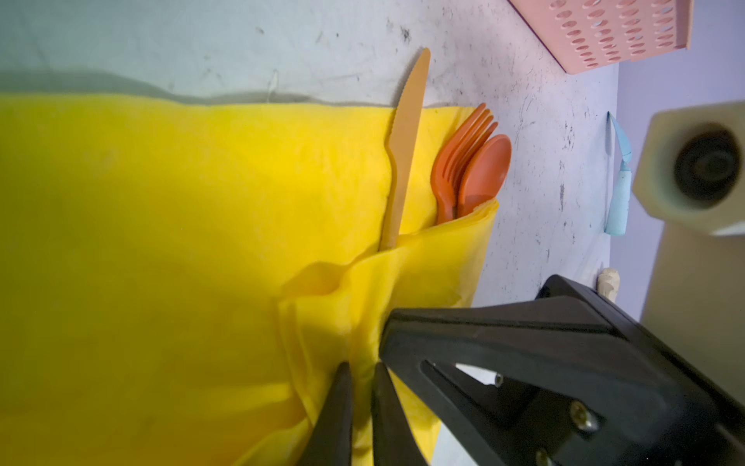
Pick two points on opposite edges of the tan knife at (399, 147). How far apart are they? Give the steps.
Real span ~ 8.1 cm
Endpoints: (381, 251), (416, 60)
Span in the image = sqrt((416 - 381)**2 + (251 - 60)**2) = 194 px
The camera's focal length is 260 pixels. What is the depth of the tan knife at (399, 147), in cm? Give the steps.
Distance = focal length * real span / span in the image = 260 * 8.1 / 194 = 10.9 cm
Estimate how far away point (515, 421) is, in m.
0.103
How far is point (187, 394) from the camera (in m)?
0.067
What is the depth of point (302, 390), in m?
0.084
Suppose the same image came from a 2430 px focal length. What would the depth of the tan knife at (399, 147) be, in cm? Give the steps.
Distance = focal length * real span / span in the image = 2430 * 8.1 / 194 = 101.5 cm
